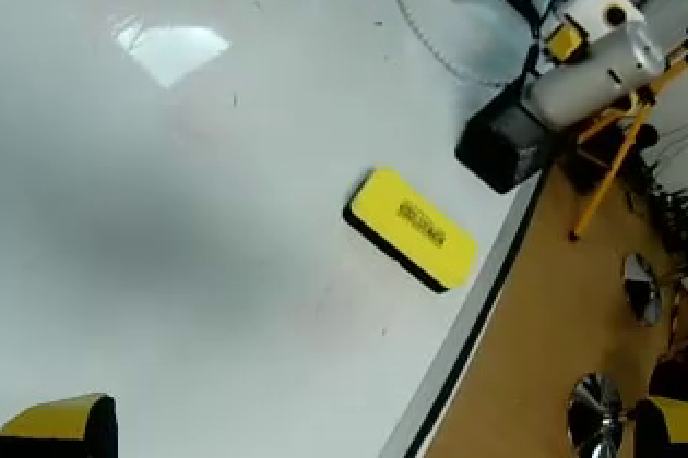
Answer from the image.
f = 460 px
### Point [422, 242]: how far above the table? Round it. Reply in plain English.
It's 1 in up.

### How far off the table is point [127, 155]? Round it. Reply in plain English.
It's 0 in up.

